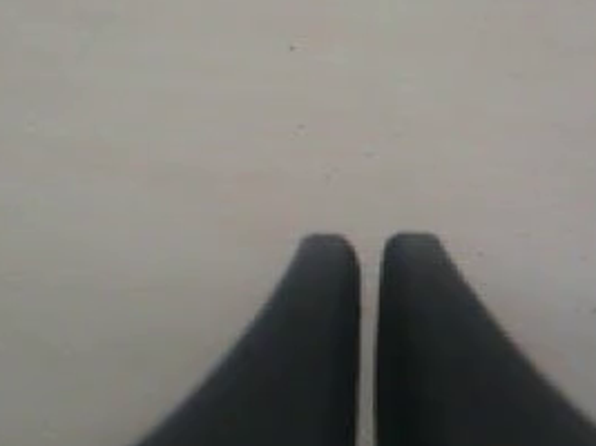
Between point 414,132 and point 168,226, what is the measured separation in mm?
115

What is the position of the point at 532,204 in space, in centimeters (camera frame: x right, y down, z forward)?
(9.1, -0.7, 42.4)

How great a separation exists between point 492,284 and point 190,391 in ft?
0.371

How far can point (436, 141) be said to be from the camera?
1.479 feet

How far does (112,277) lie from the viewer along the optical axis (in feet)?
1.247

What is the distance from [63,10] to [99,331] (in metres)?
0.200

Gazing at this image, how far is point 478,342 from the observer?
93mm

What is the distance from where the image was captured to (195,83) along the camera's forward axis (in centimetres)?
46.9

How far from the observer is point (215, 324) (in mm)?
367

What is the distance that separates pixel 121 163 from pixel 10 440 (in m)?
0.127

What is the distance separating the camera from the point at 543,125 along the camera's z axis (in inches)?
18.30

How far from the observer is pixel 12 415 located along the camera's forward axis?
0.336 m

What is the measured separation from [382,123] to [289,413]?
1.252 feet

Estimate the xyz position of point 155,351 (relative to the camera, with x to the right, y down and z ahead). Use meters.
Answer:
(-0.044, 0.039, 0.357)

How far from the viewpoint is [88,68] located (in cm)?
47.2

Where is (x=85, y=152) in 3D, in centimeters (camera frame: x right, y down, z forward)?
(-8.1, -2.7, 42.9)

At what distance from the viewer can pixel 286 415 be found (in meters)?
0.081
